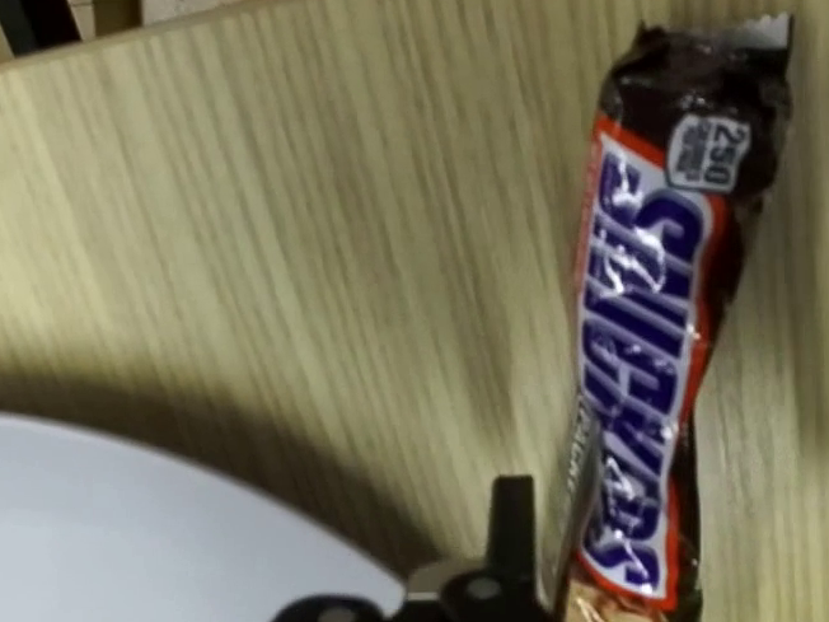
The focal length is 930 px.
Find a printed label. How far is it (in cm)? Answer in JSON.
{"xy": [652, 221], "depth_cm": 14.3}
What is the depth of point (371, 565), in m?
0.19
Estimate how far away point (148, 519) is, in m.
0.20
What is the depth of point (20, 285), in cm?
18.0
